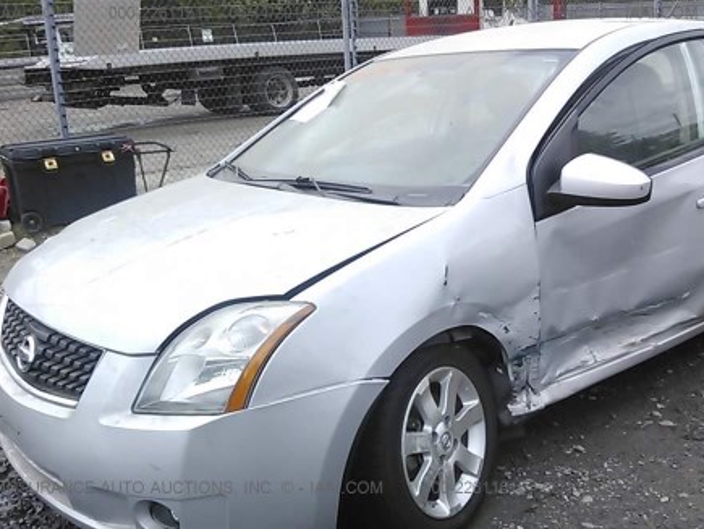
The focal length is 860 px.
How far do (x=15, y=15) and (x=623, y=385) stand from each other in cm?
1072

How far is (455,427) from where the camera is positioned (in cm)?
272

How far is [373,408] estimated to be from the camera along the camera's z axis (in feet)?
8.09

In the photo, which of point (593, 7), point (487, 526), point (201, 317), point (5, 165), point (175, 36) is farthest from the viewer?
point (593, 7)

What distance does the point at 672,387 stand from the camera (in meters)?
3.78

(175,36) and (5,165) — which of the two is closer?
(5,165)

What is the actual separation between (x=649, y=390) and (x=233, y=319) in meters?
2.19

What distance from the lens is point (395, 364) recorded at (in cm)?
248

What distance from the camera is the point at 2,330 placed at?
299 centimetres

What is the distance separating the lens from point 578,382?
3.10 m

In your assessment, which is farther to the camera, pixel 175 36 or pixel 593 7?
pixel 593 7

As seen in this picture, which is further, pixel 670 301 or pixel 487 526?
pixel 670 301

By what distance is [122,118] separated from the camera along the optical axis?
14.8 metres

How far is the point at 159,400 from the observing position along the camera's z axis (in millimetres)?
2322

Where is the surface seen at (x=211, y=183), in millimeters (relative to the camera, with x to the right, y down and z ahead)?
(-578, -332, 3601)

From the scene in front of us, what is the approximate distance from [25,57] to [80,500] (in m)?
11.5

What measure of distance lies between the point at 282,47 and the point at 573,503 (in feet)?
33.9

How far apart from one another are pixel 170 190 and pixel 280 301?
1421 mm

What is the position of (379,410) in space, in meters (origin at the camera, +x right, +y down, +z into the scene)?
(0.08, 0.42, 2.48)

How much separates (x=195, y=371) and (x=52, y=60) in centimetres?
527

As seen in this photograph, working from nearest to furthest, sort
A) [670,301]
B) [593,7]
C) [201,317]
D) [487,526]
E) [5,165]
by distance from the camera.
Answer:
[201,317] < [487,526] < [670,301] < [5,165] < [593,7]

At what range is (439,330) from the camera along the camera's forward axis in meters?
2.60

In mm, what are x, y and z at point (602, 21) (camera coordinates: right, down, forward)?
(1100, -1064, 3727)
